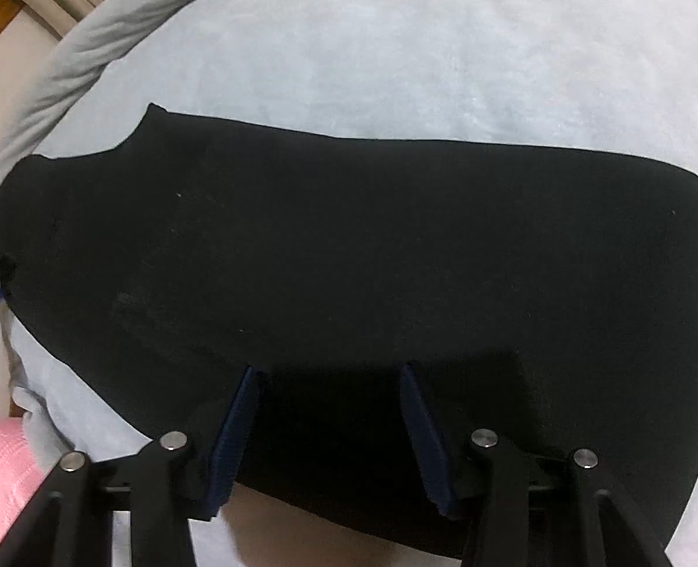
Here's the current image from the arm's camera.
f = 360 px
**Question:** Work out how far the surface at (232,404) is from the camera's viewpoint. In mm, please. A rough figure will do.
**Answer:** 94 mm

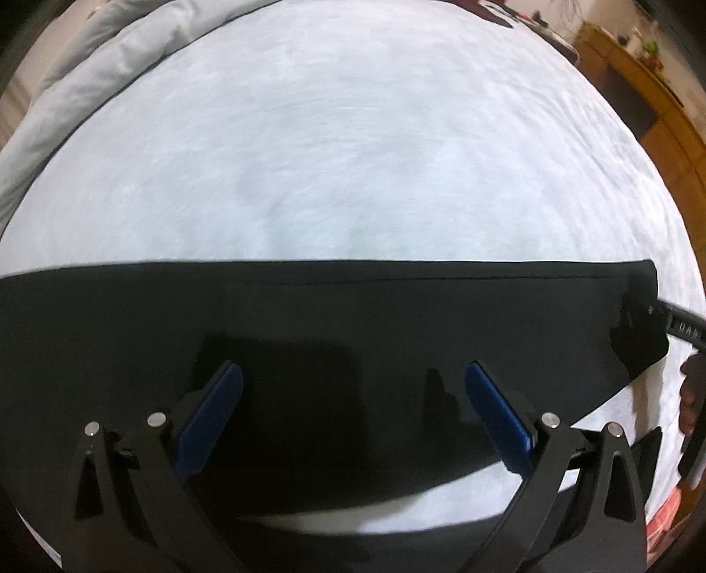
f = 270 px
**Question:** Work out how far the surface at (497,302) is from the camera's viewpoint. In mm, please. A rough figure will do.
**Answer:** 161 mm

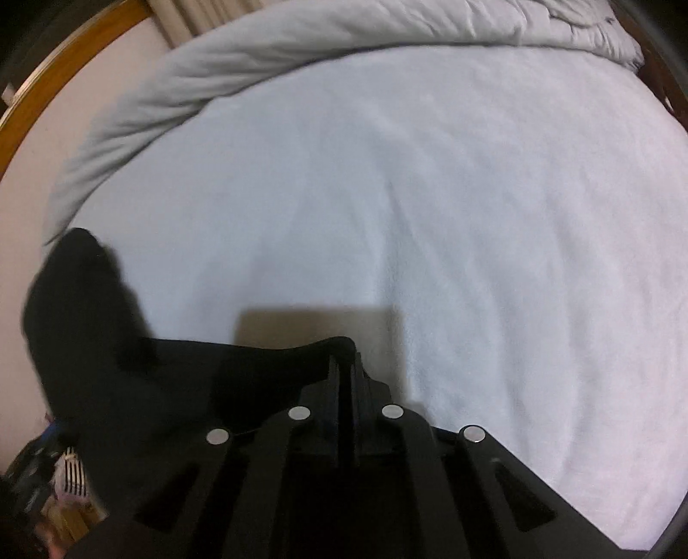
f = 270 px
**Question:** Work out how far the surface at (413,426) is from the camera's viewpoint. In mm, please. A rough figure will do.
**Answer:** 70 mm

